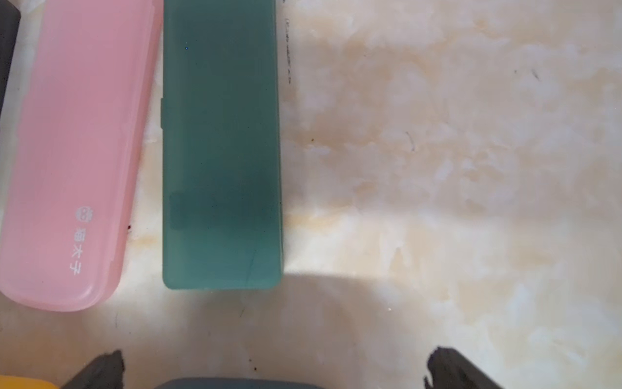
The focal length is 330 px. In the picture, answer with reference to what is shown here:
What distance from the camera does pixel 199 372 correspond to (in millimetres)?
202

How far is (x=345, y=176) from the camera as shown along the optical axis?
0.218 m

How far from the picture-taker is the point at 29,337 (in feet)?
0.649

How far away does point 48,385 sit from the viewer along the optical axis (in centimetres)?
18.6

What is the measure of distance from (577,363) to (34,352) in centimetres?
33.8

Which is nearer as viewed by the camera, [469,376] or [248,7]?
[469,376]

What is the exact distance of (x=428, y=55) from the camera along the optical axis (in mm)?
229

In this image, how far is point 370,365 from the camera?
0.207m

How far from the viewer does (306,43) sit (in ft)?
0.741

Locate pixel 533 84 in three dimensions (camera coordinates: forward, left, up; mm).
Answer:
(230, -140, 66)

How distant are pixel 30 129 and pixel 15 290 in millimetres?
97

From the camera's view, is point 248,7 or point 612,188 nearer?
point 248,7

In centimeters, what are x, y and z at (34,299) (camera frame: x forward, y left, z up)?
(18.3, 17.1, -6.0)

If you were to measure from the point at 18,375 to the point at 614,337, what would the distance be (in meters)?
0.372

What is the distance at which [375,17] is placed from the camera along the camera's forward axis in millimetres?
230

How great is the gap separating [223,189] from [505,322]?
0.605 feet

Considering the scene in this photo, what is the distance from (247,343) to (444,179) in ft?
0.519

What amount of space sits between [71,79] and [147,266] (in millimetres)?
127

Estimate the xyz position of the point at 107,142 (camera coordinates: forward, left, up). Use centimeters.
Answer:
(19.7, 13.3, 3.1)

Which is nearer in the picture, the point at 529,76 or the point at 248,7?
the point at 248,7

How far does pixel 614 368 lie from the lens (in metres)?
0.214

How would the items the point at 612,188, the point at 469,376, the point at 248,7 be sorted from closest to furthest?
the point at 469,376, the point at 248,7, the point at 612,188

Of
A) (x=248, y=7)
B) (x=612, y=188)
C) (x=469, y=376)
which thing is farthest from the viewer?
(x=612, y=188)
